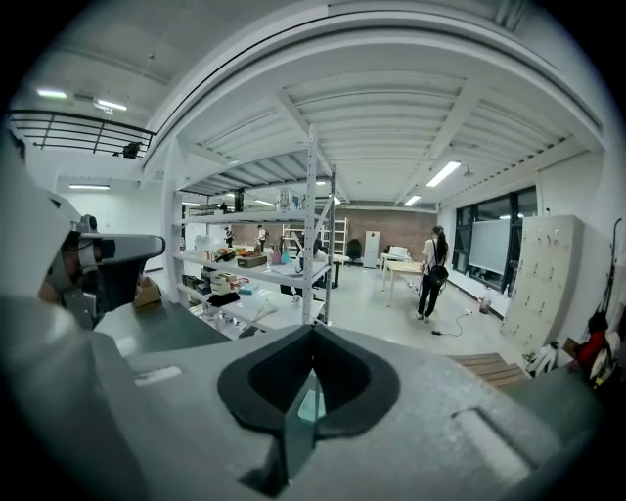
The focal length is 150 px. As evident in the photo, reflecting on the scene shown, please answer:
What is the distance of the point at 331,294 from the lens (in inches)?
127.29

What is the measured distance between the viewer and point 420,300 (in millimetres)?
2190

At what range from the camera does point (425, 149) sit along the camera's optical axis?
6.092ft

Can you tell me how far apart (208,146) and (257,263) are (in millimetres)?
2673

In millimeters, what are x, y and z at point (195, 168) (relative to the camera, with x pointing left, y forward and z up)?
(2988, 2848, 2096)

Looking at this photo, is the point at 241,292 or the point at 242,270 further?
the point at 241,292

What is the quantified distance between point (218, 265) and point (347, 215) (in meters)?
5.218

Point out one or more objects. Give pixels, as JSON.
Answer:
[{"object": "dustpan", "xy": [310, 406]}]

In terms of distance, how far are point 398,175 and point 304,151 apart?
3.371 m

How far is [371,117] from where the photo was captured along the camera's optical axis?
4.894 ft

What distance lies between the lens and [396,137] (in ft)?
5.852

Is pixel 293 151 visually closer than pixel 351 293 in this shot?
Yes

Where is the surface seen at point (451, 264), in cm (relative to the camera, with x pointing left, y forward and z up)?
(-438.3, 370.7, -40.8)

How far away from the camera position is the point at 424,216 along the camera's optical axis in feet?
15.165

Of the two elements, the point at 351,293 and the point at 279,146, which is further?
the point at 351,293

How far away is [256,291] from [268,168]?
132.2 cm

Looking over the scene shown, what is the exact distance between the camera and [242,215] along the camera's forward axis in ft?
3.235

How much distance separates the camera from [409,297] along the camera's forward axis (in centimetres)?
302.0
